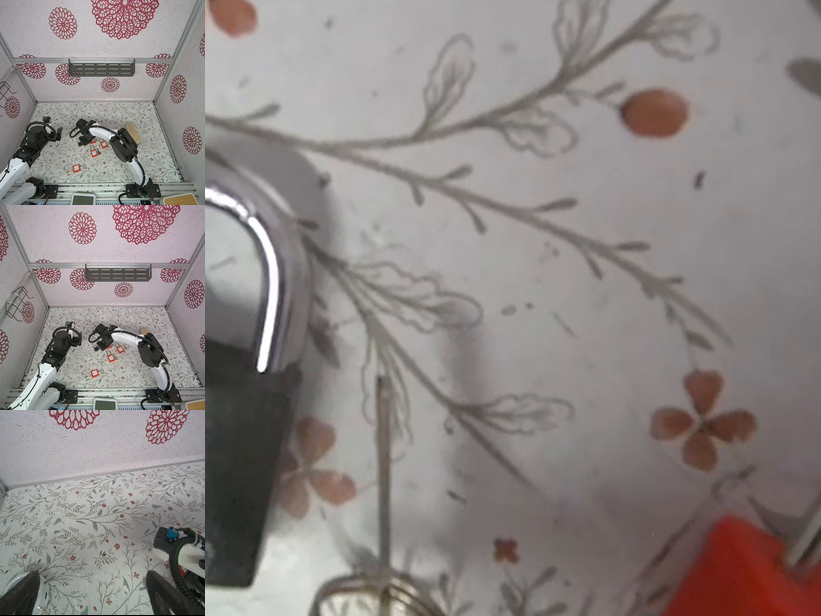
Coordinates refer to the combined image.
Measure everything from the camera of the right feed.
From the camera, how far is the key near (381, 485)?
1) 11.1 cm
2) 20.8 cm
1)
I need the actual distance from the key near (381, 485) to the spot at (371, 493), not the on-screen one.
0.2 cm
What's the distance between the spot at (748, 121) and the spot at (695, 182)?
0.9 cm
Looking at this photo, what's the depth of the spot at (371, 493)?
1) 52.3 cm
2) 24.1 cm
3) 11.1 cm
3)
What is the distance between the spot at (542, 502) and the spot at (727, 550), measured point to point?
2.4 cm
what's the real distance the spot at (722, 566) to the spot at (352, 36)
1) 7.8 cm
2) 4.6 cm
1)
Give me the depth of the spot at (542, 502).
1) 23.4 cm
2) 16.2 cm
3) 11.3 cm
3)
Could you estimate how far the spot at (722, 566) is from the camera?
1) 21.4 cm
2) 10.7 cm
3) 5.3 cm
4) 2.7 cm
2)
